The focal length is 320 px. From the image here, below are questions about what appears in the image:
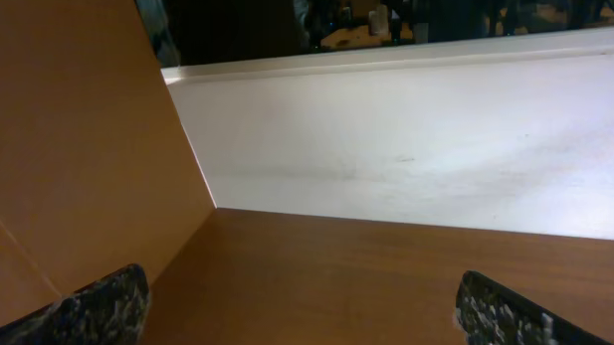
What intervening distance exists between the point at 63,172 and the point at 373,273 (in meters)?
0.58

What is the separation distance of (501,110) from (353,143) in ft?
0.91

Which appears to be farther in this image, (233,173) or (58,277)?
(233,173)

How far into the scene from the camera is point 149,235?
0.70 meters

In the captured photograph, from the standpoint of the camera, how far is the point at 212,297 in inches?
25.73

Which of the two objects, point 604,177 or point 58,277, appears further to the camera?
point 604,177

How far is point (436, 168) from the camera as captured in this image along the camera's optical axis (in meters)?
0.66

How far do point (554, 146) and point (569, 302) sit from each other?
0.27m

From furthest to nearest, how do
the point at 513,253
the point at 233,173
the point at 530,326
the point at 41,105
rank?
the point at 233,173 > the point at 513,253 > the point at 41,105 > the point at 530,326

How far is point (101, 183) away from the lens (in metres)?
0.59

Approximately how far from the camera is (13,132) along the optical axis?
0.46 meters

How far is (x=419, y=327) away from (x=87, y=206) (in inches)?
23.95

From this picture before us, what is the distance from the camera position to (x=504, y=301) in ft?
0.25

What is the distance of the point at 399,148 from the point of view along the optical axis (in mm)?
658

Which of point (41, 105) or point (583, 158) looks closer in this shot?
point (41, 105)

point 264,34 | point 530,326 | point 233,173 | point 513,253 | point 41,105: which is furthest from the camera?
point 233,173

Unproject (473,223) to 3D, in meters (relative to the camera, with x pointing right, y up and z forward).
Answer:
(0.364, -0.111, 0.702)

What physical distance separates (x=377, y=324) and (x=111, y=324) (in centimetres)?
55.0

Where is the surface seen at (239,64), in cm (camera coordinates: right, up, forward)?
(-14.7, 23.6, 70.0)

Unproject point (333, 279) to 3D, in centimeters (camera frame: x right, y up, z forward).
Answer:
(5.4, -21.5, 64.8)

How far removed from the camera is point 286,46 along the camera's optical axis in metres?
0.72

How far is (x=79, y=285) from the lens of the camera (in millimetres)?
552

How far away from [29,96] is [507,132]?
2.569 feet
